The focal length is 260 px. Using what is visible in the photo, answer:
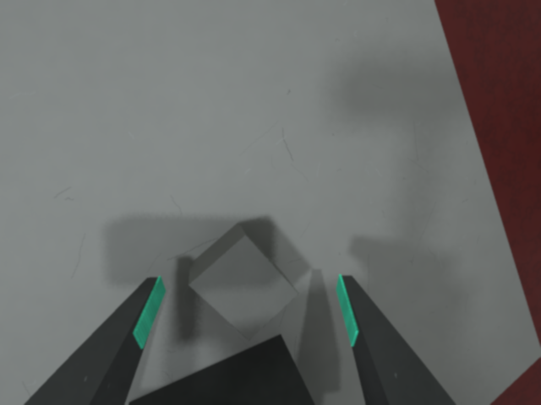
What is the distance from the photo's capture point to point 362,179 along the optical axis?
0.189 m

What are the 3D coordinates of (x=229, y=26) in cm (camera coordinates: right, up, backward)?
(-2.4, 10.2, -14.9)

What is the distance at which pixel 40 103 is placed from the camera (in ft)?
0.429

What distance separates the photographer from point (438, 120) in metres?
0.200

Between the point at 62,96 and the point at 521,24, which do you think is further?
the point at 521,24

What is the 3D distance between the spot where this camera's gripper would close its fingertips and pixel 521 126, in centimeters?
181.5

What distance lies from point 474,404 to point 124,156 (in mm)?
397

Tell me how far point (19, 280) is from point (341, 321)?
210mm

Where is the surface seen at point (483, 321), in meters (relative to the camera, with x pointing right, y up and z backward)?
(0.208, -0.116, -0.251)

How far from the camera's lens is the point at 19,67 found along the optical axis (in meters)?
0.126

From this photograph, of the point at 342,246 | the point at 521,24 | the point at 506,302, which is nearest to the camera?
the point at 342,246

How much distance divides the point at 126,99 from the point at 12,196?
0.077 metres

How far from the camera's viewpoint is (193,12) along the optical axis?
0.469 feet

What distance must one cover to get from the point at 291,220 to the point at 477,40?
1545 millimetres

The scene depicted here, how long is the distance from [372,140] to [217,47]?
0.393 feet

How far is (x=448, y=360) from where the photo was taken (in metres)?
0.246

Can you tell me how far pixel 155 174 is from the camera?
0.151 metres

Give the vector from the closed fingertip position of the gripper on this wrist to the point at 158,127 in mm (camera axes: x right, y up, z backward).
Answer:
(-53, 87, -6)

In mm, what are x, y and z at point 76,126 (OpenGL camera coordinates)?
(-103, 41, -137)

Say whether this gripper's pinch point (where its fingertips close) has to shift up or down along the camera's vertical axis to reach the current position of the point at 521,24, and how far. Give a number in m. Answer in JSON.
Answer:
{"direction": "up", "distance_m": 0.893}

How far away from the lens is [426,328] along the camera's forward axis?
23.1cm

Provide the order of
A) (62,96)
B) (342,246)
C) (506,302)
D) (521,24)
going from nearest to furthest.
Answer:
(62,96) < (342,246) < (506,302) < (521,24)

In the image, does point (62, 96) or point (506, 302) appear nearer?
point (62, 96)

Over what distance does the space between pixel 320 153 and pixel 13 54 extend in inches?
6.79

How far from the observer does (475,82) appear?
120.0 cm

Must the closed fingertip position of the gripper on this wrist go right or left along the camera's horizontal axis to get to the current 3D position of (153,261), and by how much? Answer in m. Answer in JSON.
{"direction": "left", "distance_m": 0.061}
